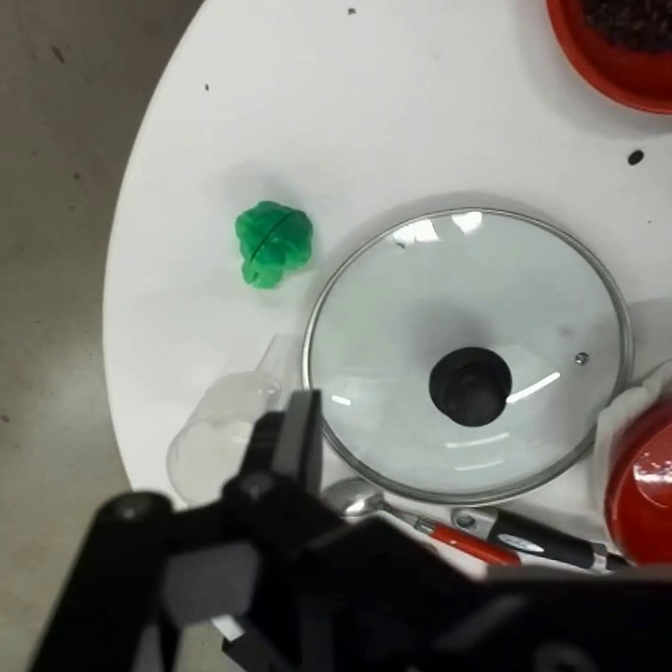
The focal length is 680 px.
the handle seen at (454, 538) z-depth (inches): 23
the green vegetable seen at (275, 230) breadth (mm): 46
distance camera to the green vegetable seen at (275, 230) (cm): 44
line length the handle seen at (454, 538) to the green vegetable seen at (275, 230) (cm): 31
